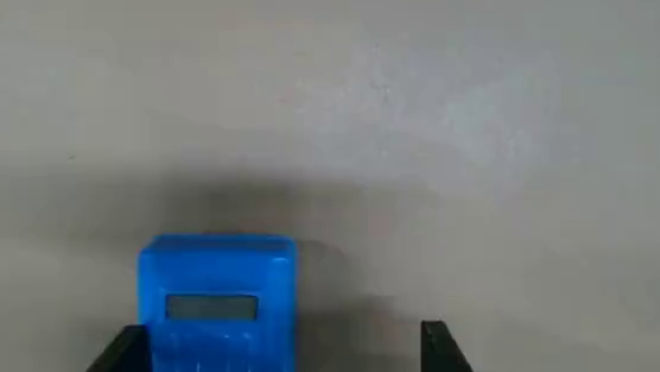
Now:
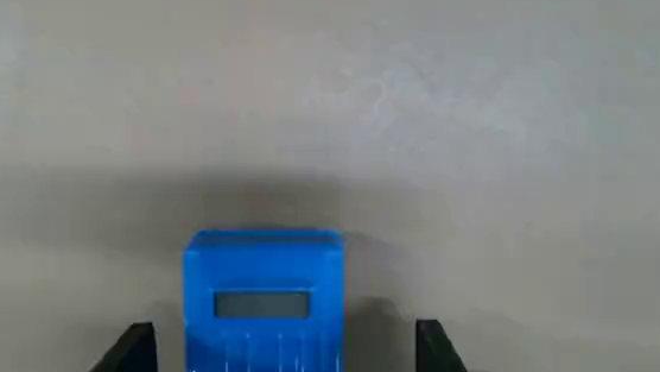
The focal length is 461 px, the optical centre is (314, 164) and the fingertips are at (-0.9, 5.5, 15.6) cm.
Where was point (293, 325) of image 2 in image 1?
[241, 327]
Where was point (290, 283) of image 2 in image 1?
[238, 287]
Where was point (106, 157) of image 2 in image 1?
[71, 159]
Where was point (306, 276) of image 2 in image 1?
[254, 281]
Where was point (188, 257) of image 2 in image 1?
[143, 260]
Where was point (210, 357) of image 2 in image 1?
[161, 357]
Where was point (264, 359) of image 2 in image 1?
[213, 361]
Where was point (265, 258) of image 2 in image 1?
[215, 263]
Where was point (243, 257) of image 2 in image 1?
[195, 261]
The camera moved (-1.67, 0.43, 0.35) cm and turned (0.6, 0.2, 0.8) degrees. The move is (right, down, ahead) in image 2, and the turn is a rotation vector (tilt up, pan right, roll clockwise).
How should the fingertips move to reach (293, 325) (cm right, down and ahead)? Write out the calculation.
In image 1: (241, 327)
Lens distortion: small
Without the rotation = (241, 327) rotated by (-0.6, -0.2, -0.8) degrees = (241, 334)
Parallax in x = 241 − 293 = -52 px
Pixels from centre = 241 − 314 = -73 px
Depth = (focal length × move right − pixels from centre × move ahead) / parallax = (461 × (-1.67) − (-73) × 0.35) / (-52) = (-769.87 − (-25.55)) / (-52) = -744.32 / (-52) = 14.3 cm
Right of the camera = (x − centre x) × depth / focal length = (293 − 314) × 14.3 / 461 = -0.7 cm
Down from the camera = (y − centre y) × depth / focal length = (325 − 164) × 14.3 / 461 = 5.0 cm
From the fingertips = (right, down, depth) − fingertips = (-0.7, 5.0, 14.3) − (-0.9, 5.5, 15.6) = (0.2, -0.5, -1.3) cm
Between the fingers? yes
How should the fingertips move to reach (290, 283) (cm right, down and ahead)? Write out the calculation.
In image 1: (238, 287)
Lens distortion: small
Without the rotation = (238, 287) rotated by (-0.6, -0.2, -0.8) degrees = (238, 293)
Parallax in x = 238 − 290 = -52 px
Pixels from centre = 238 − 314 = -76 px
Depth = (focal length × move right − pixels from centre × move ahead) / parallax = (461 × (-1.67) − (-76) × 0.35) / (-52) = (-769.87 − (-26.6)) / (-52) = -743.27 / (-52) = 14.3 cm
Right of the camera = (x − centre x) × depth / focal length = (290 − 314) × 14.3 / 461 = -0.7 cm
Down from the camera = (y − centre y) × depth / focal length = (283 − 164) × 14.3 / 461 = 3.7 cm
From the fingertips = (right, down, depth) − fingertips = (-0.7, 3.7, 14.3) − (-0.9, 5.5, 15.6) = (0.2, -1.8, -1.3) cm
Between the fingers? no
